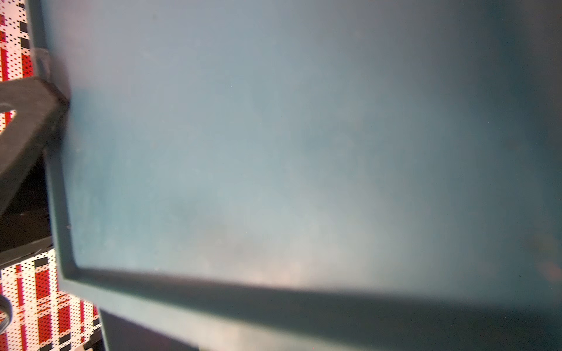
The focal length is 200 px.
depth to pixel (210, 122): 38 millimeters
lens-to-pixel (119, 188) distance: 54 millimeters
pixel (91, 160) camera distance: 63 millimeters
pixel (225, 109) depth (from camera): 37 millimeters
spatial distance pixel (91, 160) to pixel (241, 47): 63 millimeters
